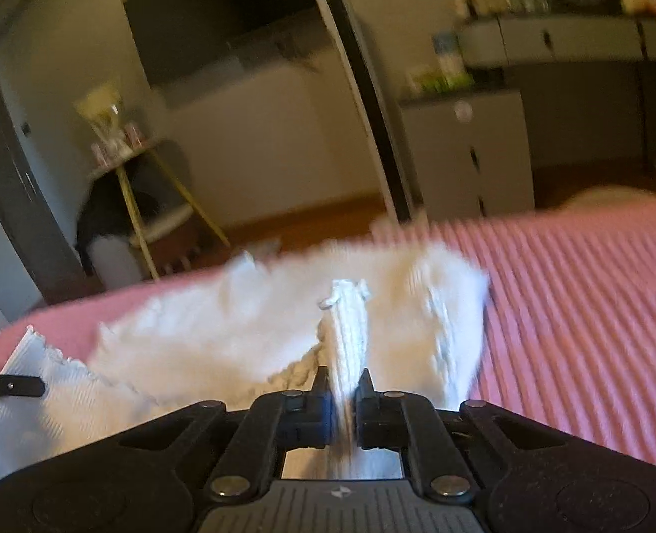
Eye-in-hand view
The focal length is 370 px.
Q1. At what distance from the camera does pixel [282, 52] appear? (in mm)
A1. Its depth is about 1493 mm.

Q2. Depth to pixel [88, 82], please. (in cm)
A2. Pixel [88, 82] sits about 164.8 cm away.

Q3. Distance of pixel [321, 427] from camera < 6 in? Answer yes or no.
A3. Yes.

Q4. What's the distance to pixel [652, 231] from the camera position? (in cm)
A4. It's roughly 25.1 cm from the lens.

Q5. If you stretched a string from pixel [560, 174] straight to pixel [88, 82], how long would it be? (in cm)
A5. approx 252.7 cm

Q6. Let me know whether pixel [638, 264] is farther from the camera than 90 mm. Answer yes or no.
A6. Yes.

